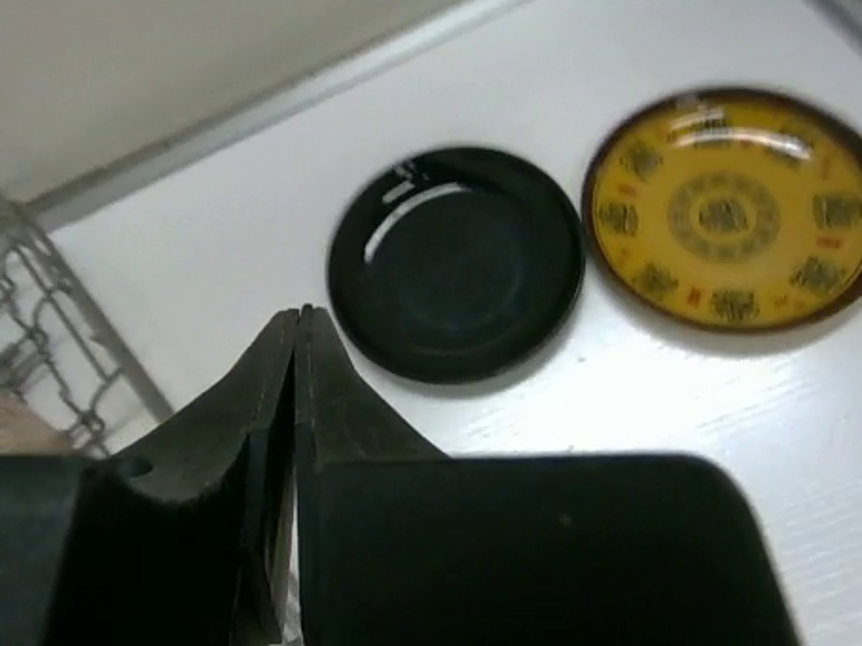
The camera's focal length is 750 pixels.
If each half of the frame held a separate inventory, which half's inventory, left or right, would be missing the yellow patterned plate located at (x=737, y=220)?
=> left
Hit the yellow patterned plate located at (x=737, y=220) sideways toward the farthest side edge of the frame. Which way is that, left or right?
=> left
